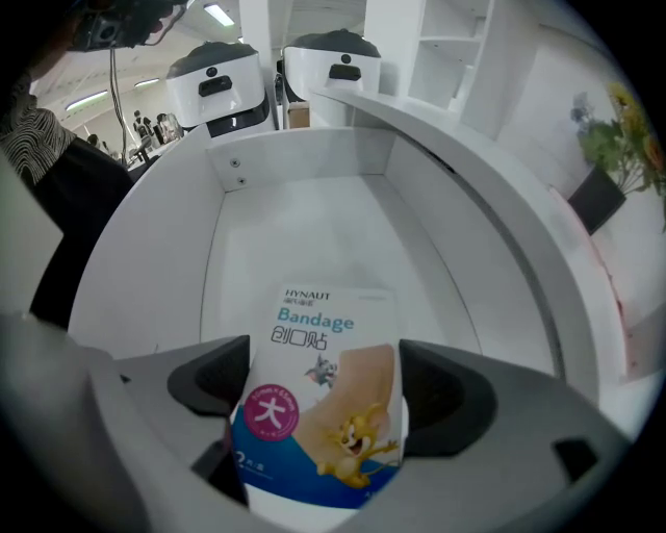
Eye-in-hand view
**Question:** Distance of the packet at (323,407) from the lens?
**Answer:** It's about 70 millimetres away.

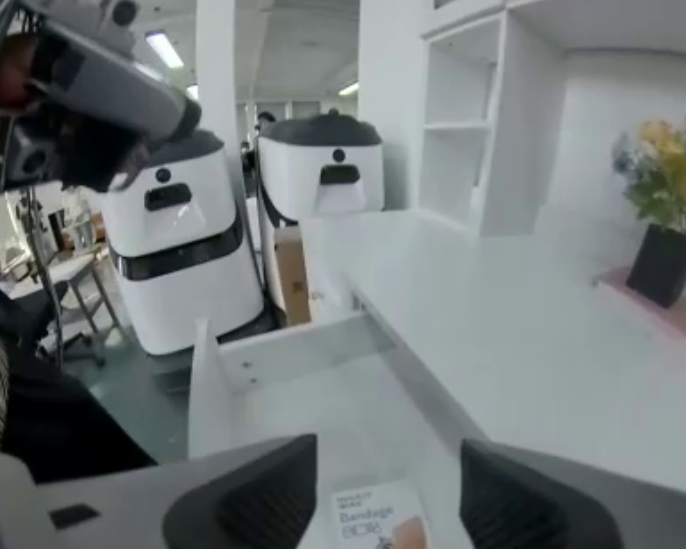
**Question:** Distance of the surface at (150,393) from the lens?
**Answer:** It's about 1035 millimetres away.

